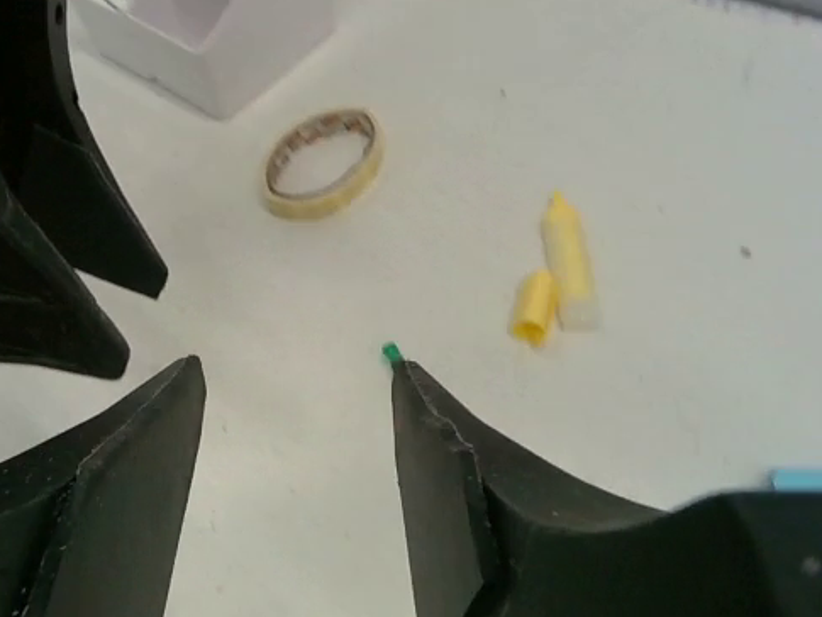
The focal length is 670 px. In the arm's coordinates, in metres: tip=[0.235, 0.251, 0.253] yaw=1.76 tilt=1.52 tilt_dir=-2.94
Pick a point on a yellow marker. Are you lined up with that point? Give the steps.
Yellow marker: pixel (563, 233)
Spot straight below the gripper: (387, 603)
Offset right in the picture: about 0.123 m
Offset up in the picture: about 0.210 m
Picture right, in the arm's axes = (cos(yaw), sin(yaw)) = (cos(1.76), sin(1.76)) = (-0.188, 0.982)
Picture up, in the arm's axes = (-sin(yaw), cos(yaw)) = (-0.982, -0.188)
Move = offset right * picture right + offset up * picture up = 0.123 * (-0.188, 0.982) + 0.210 * (-0.982, -0.188) = (-0.229, 0.081) m
Target = tip + move = (0.235, 0.251) + (-0.229, 0.081) = (0.006, 0.332) m
Distance to move = sqrt((-0.229)^2 + 0.081^2) = 0.243 m
Lined up (within 0.02 m)? 0.243 >= 0.02, so no
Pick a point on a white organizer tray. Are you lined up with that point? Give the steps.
White organizer tray: pixel (231, 4)
Spot straight below the gripper: (387, 603)
Offset right in the picture: about -0.084 m
Offset up in the picture: about 0.380 m
Picture right, in the arm's axes = (cos(yaw), sin(yaw)) = (cos(1.76), sin(1.76)) = (-0.188, 0.982)
Picture up, in the arm's axes = (-sin(yaw), cos(yaw)) = (-0.982, -0.188)
Move = offset right * picture right + offset up * picture up = -0.084 * (-0.188, 0.982) + 0.380 * (-0.982, -0.188) = (-0.357, -0.154) m
Target = tip + move = (0.235, 0.251) + (-0.357, -0.154) = (-0.122, 0.097) m
Distance to move = sqrt((-0.357)^2 + (-0.154)^2) = 0.389 m
Lined up (within 0.02 m)? 0.389 >= 0.02, so no
